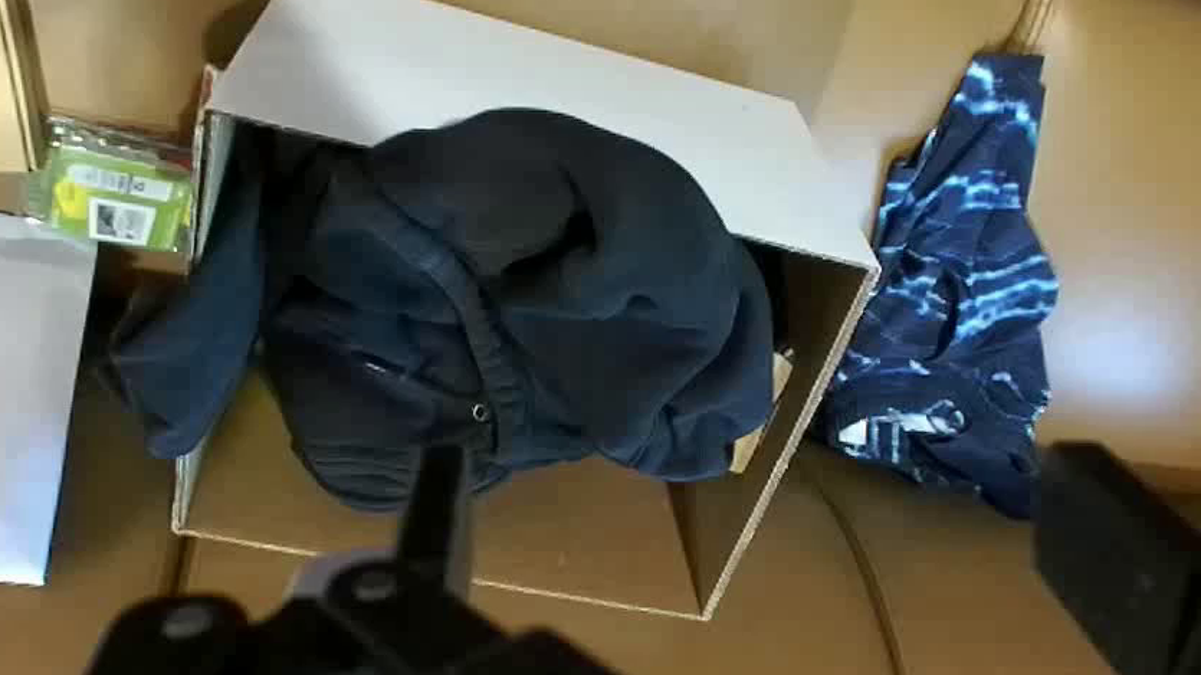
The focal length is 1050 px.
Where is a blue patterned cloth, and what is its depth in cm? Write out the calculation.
Location: (938, 395)
Edge pixels: (918, 482), (1041, 71)
Size in the image = sqrt((1041 - 918)**2 + (482 - 71)**2) = 429 px
Real size ~ 41.2 cm
Depth = focal length * real size / size in the image = 1050 * 41.2 / 429 = 100.8 cm
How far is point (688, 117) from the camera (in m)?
0.732
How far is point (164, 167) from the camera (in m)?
0.799
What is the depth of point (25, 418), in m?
0.725
